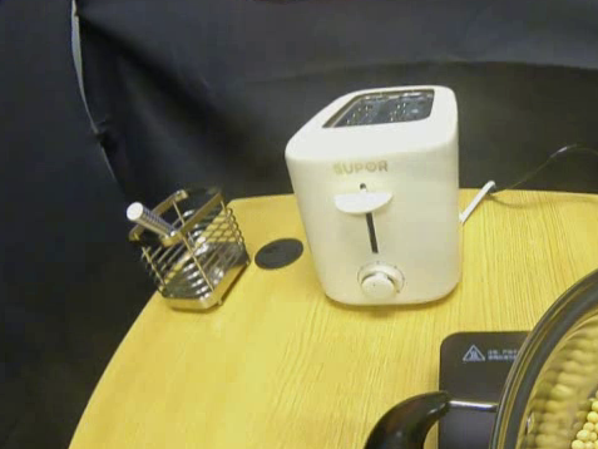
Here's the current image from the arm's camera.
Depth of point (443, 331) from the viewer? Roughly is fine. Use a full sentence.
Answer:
Point (443, 331) lies at roughly 28 centimeters from the camera.
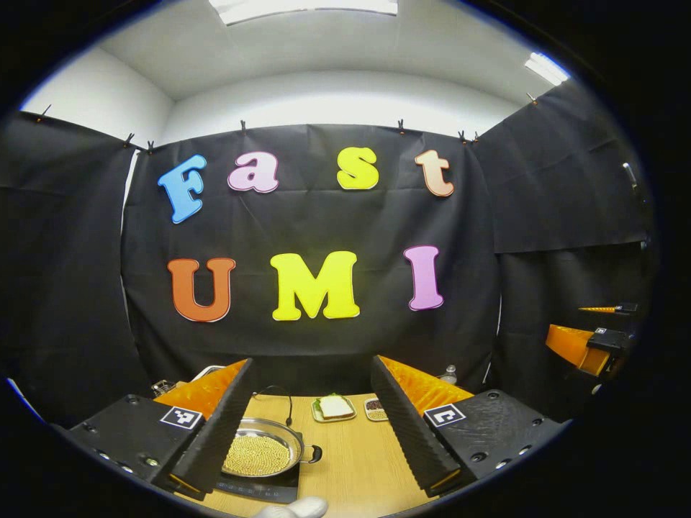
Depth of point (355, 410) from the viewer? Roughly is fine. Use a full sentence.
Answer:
Point (355, 410) lies at roughly 62 centimeters from the camera.
